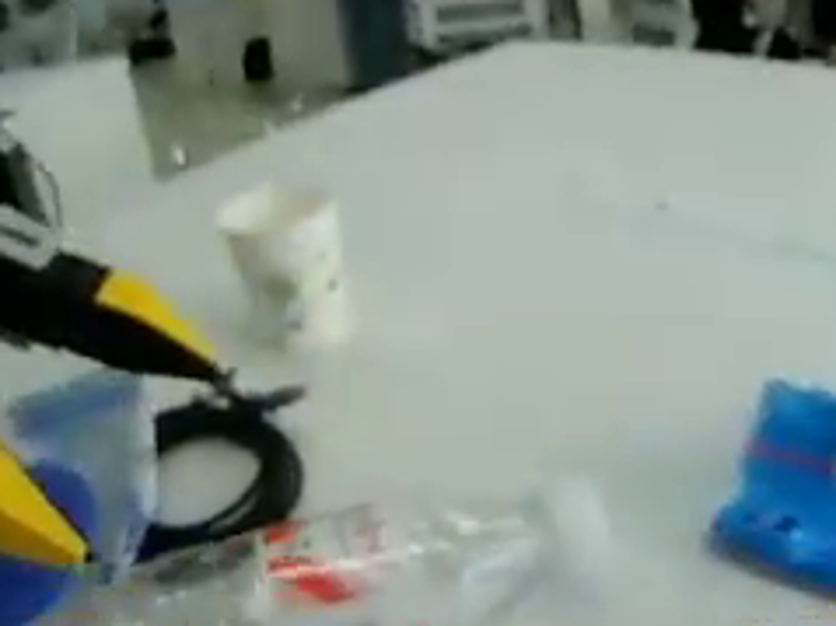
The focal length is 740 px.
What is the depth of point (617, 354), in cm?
38.0
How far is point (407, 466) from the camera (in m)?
0.33
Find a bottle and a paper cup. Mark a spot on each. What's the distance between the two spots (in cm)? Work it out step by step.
Bottle: at (285, 617), depth ≈ 20.6 cm
Paper cup: at (285, 232), depth ≈ 39.4 cm
Offset across the image ≈ 13.9 cm
Depth offset = 39.4 − 20.6 = 18.8 cm
Straight-line distance = √(offset across the image² + depth offset²) = √(13.9² + 18.8²) = 23.4 cm
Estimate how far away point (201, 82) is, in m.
4.73
